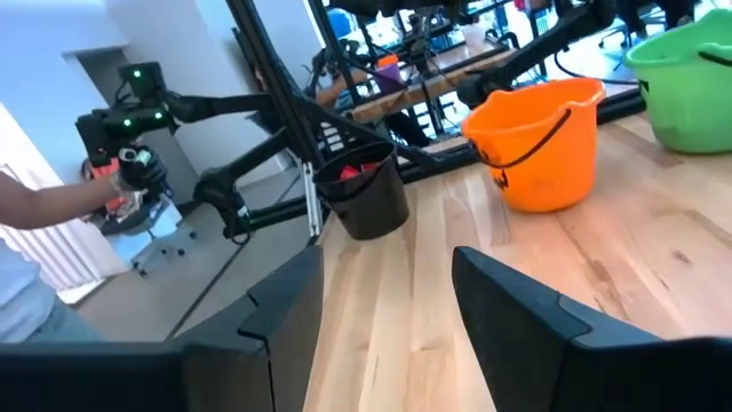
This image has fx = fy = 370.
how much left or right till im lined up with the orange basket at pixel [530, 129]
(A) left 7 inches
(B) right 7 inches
(B) right 7 inches
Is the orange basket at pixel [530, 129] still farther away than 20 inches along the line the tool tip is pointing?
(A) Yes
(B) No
(B) No
